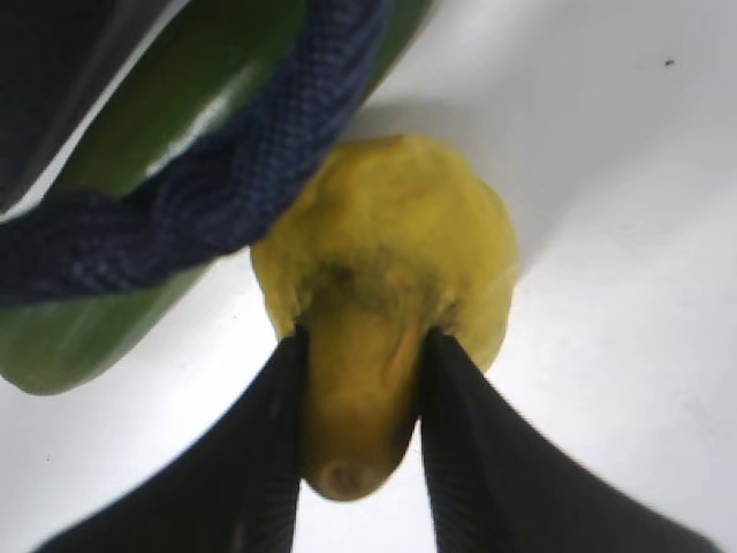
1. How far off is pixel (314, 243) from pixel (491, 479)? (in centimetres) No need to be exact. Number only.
6
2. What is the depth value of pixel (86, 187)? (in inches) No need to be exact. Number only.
6
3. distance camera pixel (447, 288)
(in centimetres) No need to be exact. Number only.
12
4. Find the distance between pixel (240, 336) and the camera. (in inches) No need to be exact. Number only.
8
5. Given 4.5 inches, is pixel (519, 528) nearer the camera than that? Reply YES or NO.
YES
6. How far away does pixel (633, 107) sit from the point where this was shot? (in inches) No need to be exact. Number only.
6
